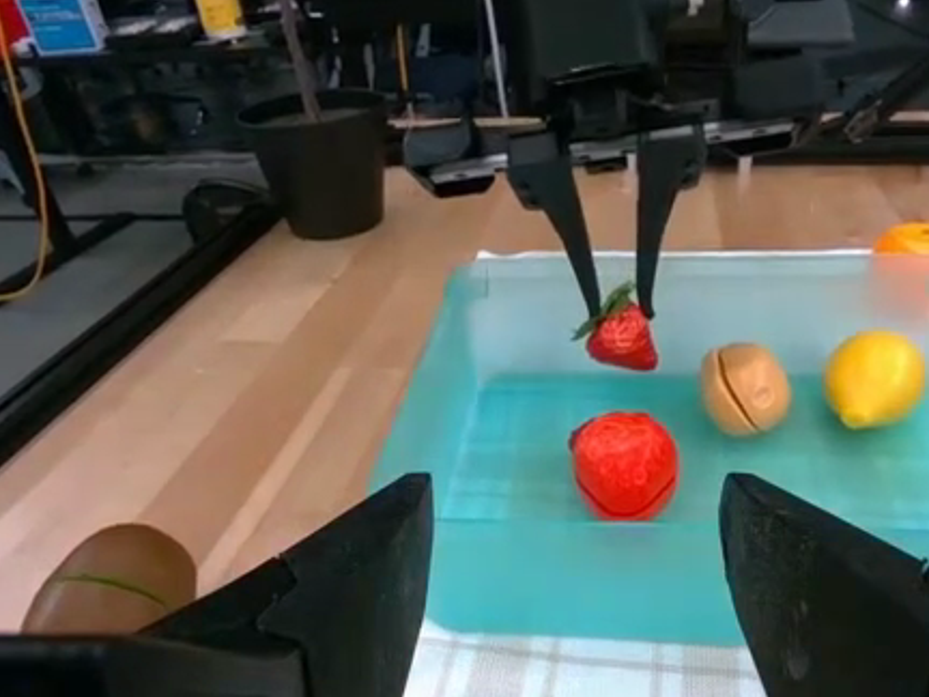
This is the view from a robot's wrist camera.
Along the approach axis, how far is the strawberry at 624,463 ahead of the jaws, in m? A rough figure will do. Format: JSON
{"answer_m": 0.15}
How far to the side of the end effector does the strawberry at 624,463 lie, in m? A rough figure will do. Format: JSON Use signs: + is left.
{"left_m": -0.03}
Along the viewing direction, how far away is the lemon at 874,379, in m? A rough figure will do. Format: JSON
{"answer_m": 0.31}
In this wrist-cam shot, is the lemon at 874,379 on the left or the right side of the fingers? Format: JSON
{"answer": "right"}
